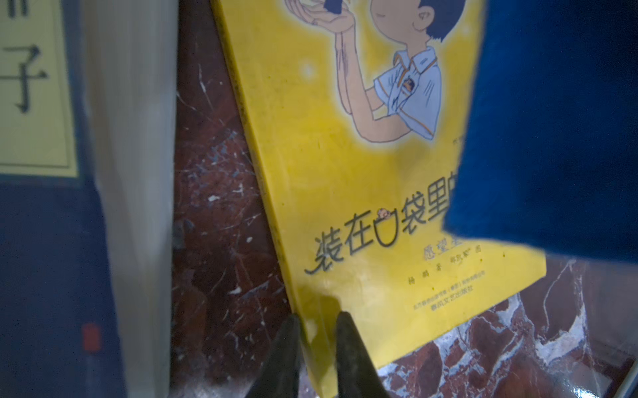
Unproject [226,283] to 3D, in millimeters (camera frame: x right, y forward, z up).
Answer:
(-39, 96, -34)

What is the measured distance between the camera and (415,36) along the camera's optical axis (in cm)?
10.7

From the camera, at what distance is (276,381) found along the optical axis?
0.202 feet

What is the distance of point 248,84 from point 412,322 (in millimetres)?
127

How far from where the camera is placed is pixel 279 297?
4.04 inches

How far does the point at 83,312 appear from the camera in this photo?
0.064 meters

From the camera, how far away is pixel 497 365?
5.86 inches

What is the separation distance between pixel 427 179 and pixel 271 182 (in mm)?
75

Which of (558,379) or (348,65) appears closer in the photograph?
(348,65)

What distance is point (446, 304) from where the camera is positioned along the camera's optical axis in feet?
0.382

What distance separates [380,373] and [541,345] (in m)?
0.138

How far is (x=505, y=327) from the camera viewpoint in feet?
0.497

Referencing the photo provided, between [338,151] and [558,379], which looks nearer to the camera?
[338,151]

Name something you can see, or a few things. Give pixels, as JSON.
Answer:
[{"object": "thick dark-blue book", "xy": [51, 241]}]

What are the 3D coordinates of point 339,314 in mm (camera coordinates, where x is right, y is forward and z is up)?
(9, 92, -45)

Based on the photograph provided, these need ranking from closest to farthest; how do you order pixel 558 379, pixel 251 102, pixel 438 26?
pixel 251 102
pixel 438 26
pixel 558 379

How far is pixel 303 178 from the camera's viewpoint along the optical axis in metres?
0.094

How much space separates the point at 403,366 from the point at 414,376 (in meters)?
0.010
